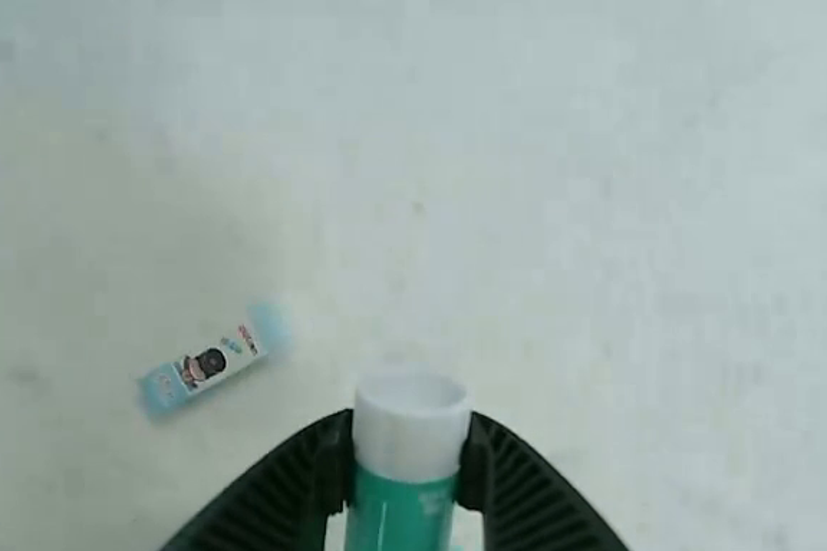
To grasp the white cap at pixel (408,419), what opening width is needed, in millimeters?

21 mm.

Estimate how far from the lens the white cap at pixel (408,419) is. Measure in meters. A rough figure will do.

0.11 m.

